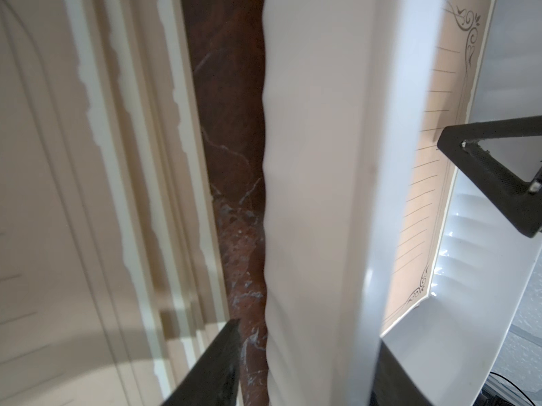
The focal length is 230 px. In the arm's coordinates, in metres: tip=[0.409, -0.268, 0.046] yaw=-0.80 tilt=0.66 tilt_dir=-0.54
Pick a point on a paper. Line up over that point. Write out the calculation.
Paper: pixel (465, 19)
Going straight down, the gripper lands at: (262, 289)
Error right in the image ≈ 0.153 m
Error up in the image ≈ 0.140 m
Image right, in the arm's axes = (cos(yaw), sin(yaw)) = (cos(-0.80), sin(-0.80)) = (0.697, -0.717)
Image up, in the arm's axes = (-sin(yaw), cos(yaw)) = (0.717, 0.697)
Move = error right * image right + error up * image up = 0.153 * (0.697, -0.717) + 0.140 * (0.717, 0.697) = (0.207, -0.012) m
Target = tip + move = (0.409, -0.268) + (0.207, -0.012) = (0.616, -0.280) m
Length of the move = sqrt(0.207^2 + (-0.012)^2) = 0.207 m
Lined up before moving (within 0.02 m)? 0.207 >= 0.02, so no
